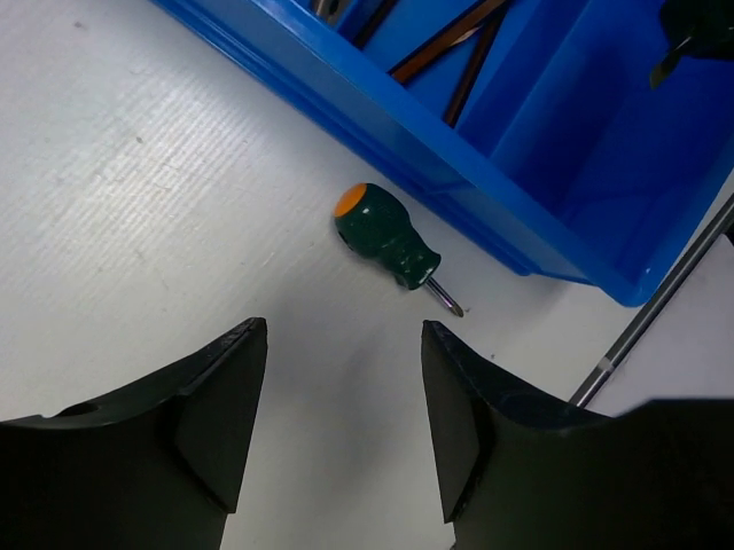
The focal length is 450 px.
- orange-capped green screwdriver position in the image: (384,245)
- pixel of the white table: (139,185)
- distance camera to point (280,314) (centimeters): 23.8
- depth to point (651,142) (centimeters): 23.3
